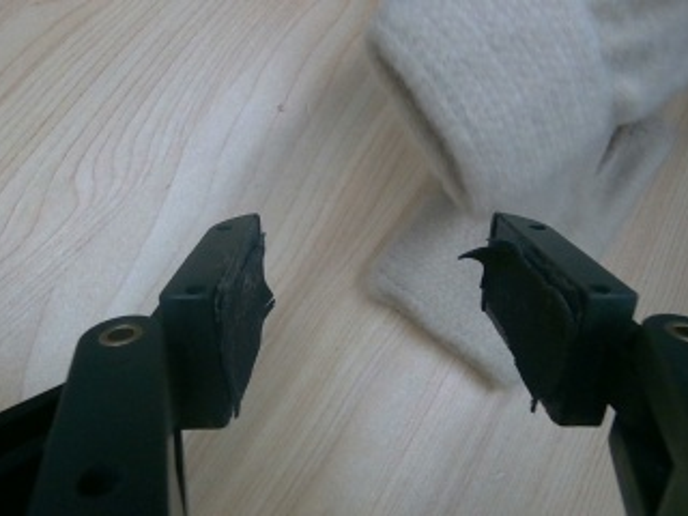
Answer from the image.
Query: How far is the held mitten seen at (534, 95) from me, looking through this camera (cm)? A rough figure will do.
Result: 13 centimetres
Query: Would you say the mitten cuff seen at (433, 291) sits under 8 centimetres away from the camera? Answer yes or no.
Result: no
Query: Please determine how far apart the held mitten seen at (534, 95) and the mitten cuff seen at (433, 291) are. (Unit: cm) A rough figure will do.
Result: 8 centimetres
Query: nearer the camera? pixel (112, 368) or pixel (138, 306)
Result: pixel (112, 368)
